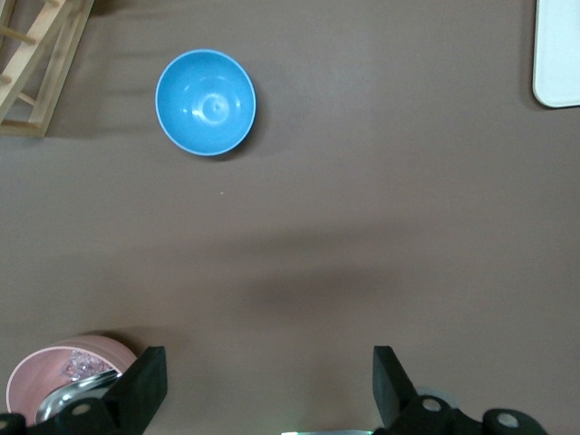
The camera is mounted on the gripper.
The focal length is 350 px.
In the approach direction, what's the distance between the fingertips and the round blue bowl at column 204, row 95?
0.35 meters

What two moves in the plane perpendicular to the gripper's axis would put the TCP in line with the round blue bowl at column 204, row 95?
Left by 0.12 meters, up by 0.21 meters

